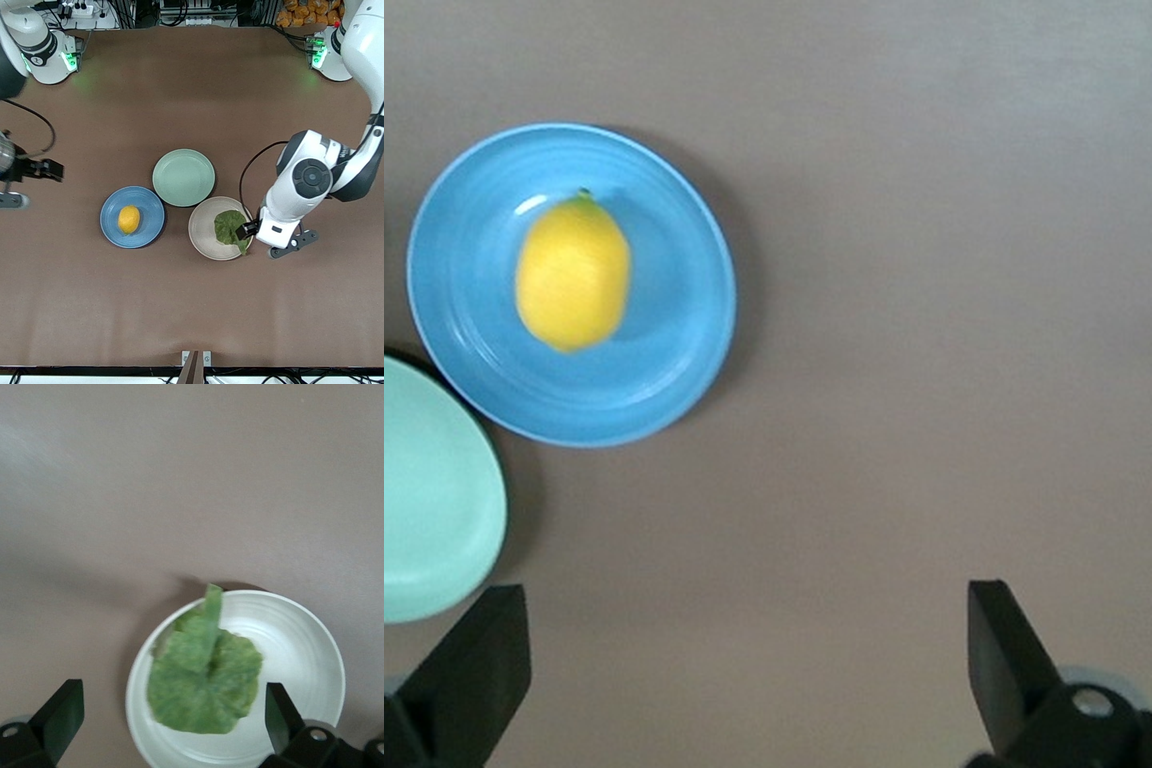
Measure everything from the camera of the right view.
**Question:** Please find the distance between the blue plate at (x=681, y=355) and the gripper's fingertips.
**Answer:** Roughly 302 millimetres

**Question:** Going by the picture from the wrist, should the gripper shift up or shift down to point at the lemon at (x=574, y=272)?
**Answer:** Up

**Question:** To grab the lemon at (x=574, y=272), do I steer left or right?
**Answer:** Left

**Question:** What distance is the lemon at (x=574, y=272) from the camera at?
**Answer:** Roughly 402 millimetres

